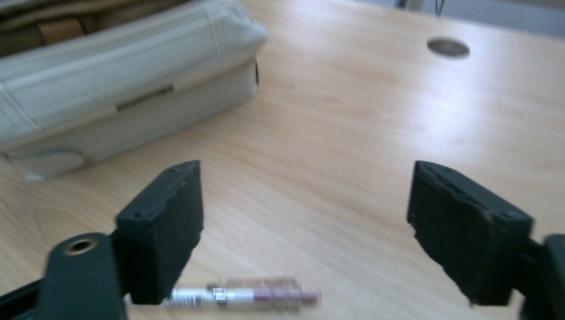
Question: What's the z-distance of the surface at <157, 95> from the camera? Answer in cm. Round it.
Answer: 20 cm

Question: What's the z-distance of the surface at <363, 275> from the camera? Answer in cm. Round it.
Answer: 18 cm

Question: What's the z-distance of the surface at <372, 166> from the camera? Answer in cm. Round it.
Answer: 24 cm

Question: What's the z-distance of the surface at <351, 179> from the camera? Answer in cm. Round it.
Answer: 23 cm

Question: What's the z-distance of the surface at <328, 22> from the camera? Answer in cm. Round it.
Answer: 40 cm

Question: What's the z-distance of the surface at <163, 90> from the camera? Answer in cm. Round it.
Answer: 20 cm

